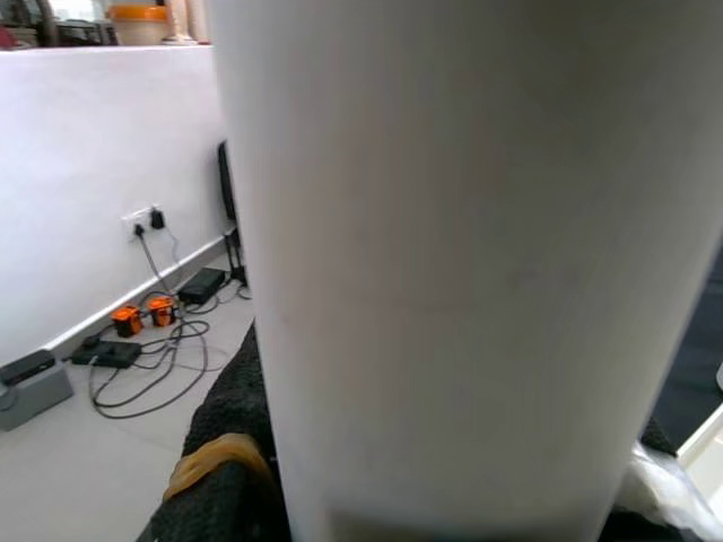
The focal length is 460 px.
What's the depth to the surface at <597, 47> in inches? Digits only.
1.5
What's the depth to the surface at <543, 108> in inches? Digits only.
1.6
What's the depth to the surface at <438, 446> in inches? Digits only.
2.2
What's the depth to the surface at <296, 395> in inches? Digits only.
2.3
What's the depth to the surface at <464, 227> in inches? Digits only.
1.7
What's the depth to the surface at <698, 97> in inches? Digits only.
1.6
Tell me the distance from the viewpoint to the surface at <679, 103>. (in inches) Digits only.
1.6
how far apart the surface at <296, 395> and the surface at <543, 108>
(in inches) Digits only.
1.7
